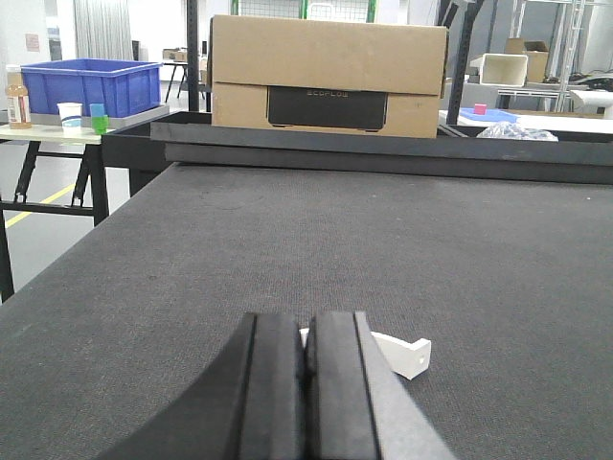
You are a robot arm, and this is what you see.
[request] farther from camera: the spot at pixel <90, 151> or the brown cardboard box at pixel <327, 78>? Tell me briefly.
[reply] The more distant is the spot at pixel <90, 151>.
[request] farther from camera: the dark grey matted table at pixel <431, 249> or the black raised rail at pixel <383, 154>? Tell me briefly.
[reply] The more distant is the black raised rail.
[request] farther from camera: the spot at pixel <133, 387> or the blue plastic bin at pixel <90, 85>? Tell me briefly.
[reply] The more distant is the blue plastic bin at pixel <90, 85>.
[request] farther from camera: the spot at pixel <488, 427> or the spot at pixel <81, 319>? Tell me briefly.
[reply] The more distant is the spot at pixel <81, 319>.
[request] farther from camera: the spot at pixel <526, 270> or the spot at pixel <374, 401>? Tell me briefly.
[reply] The more distant is the spot at pixel <526, 270>.
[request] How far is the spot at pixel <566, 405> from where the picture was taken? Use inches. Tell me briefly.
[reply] That's 13.2 in.
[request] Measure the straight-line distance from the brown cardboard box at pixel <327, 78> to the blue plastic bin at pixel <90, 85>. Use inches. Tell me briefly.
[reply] Looks like 32.8 in.
